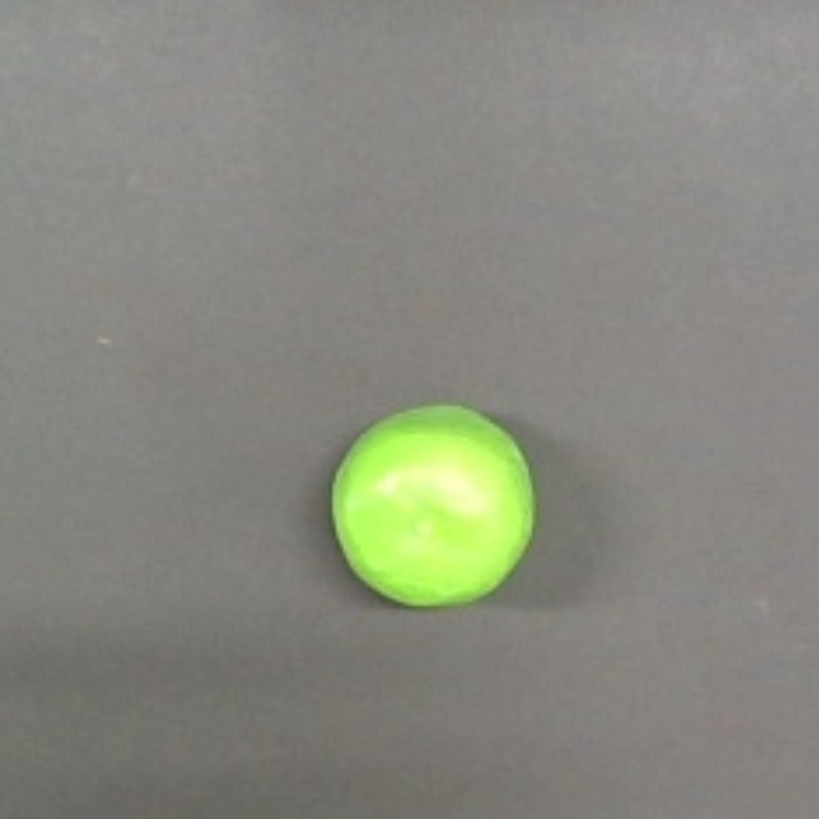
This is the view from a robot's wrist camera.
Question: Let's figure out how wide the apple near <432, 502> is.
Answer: ~7.8 cm

